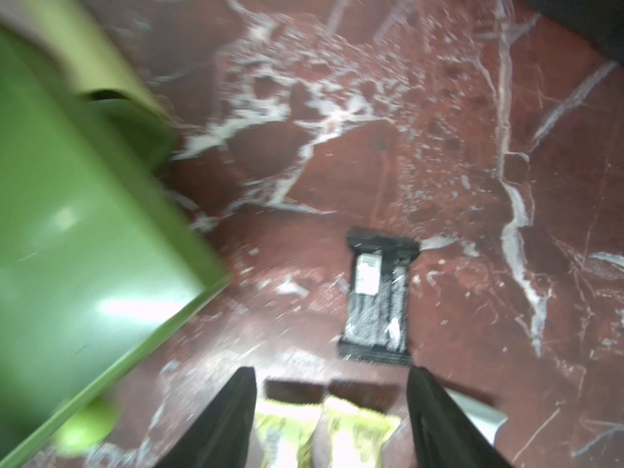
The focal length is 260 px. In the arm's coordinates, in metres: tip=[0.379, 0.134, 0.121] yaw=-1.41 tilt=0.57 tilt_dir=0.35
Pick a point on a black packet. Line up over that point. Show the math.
Black packet: pixel (374, 338)
Spot straight below the gripper: (347, 318)
Offset right in the image ≈ 0.018 m
Offset up in the image ≈ -0.013 m
Image right, in the arm's axes = (cos(yaw), sin(yaw)) = (cos(-1.41), sin(-1.41)) = (0.160, -0.987)
Image up, in the arm's axes = (-sin(yaw), cos(yaw)) = (0.987, 0.160)
Move = offset right × image right + offset up × image up = 0.018 × (0.160, -0.987) + (-0.013) × (0.987, 0.160) = (-0.010, -0.020) m
Goal = tip + move = (0.379, 0.134) + (-0.010, -0.020) = (0.369, 0.114) m
Length of the move = √((-0.010)² + (-0.020)²) = 0.022 m
Lined up already (within 0.02 m)? 0.022 ≥ 0.02, so no
